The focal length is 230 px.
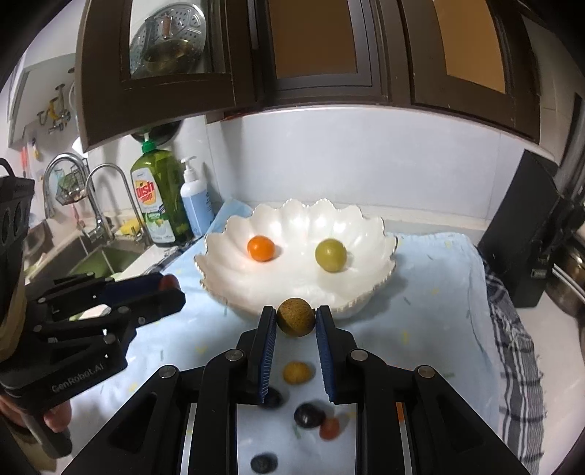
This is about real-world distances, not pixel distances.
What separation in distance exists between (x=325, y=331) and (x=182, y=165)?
0.491 meters

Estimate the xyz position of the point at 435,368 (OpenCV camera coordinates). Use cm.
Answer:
(15.2, 12.7, 18.7)

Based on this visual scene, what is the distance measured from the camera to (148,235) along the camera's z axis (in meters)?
0.507

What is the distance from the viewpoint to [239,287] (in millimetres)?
320

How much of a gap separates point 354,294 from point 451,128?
1.080ft

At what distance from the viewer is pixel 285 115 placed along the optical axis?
35.2 centimetres

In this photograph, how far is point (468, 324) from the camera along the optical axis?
0.222 m

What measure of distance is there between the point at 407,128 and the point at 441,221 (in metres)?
0.188

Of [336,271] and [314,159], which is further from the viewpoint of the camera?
[314,159]

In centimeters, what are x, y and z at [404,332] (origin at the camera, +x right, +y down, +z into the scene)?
(13.1, 9.7, 23.6)

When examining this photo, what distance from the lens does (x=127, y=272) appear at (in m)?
0.402

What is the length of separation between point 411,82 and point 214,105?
1.212ft

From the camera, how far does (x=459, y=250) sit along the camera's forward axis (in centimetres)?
31.3

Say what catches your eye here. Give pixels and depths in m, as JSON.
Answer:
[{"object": "round speckled brown fruit", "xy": [295, 317], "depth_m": 0.118}]

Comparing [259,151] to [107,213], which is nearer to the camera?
[259,151]

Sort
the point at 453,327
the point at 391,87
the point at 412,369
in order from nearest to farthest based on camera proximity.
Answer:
the point at 412,369
the point at 453,327
the point at 391,87

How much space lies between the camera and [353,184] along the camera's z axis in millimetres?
396

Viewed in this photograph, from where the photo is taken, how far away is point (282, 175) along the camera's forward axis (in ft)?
1.386
